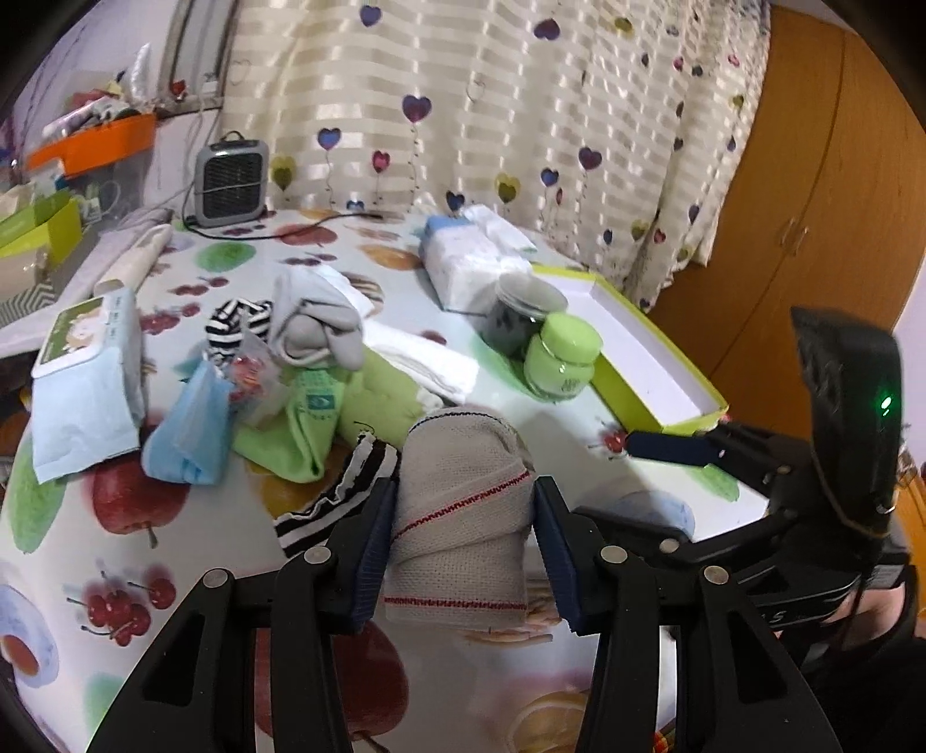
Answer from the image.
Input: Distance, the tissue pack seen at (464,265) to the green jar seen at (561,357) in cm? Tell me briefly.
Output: Approximately 13.3 centimetres.
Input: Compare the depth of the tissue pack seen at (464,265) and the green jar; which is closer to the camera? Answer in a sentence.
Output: The green jar is nearer the lens.
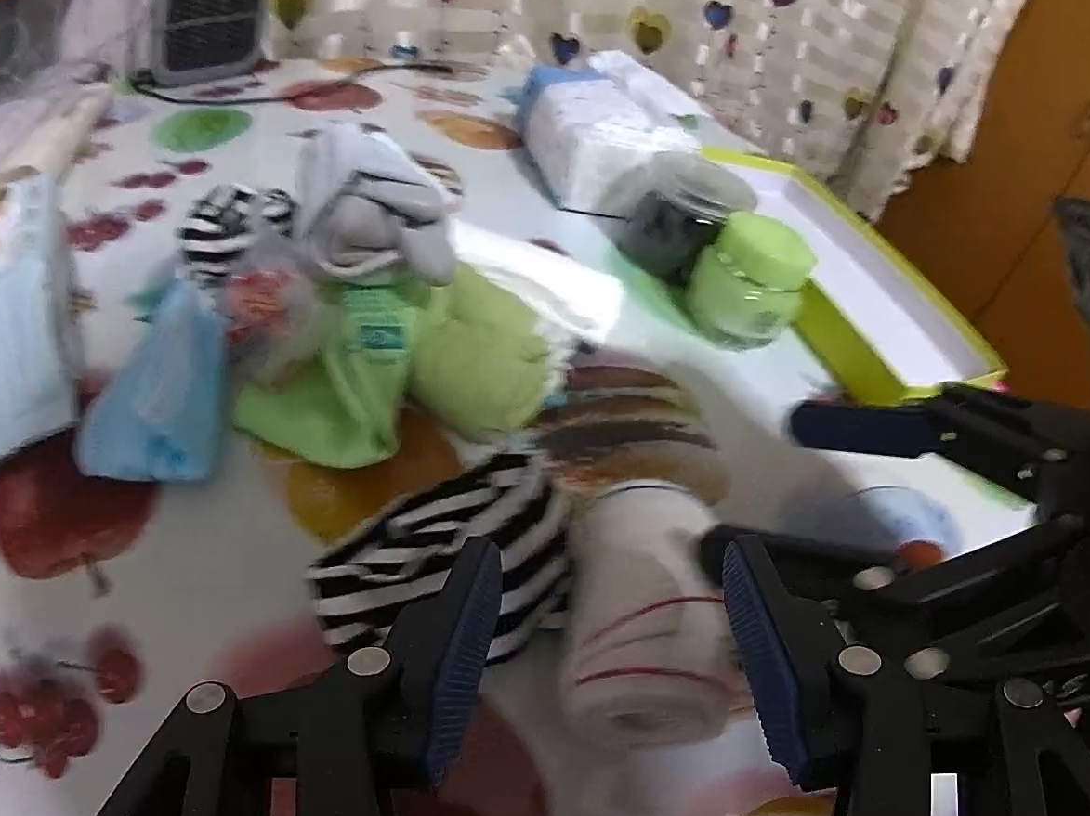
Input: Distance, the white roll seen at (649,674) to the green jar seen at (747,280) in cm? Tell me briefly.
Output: Approximately 21.1 centimetres.
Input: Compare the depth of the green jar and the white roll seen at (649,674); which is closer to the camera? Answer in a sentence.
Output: The white roll is nearer the lens.
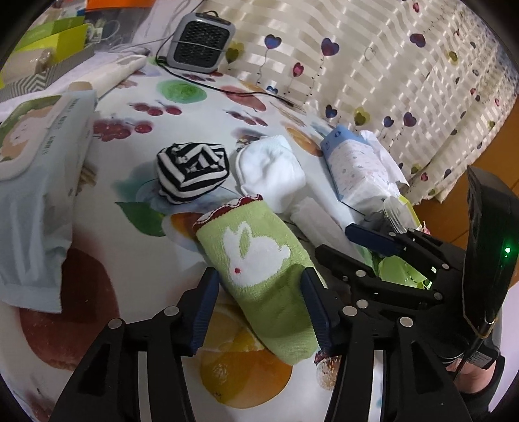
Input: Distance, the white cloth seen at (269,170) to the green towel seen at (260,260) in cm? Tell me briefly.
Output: Approximately 8.2 centimetres.
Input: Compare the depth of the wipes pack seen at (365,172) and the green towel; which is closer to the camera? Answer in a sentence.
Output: The green towel is nearer the lens.
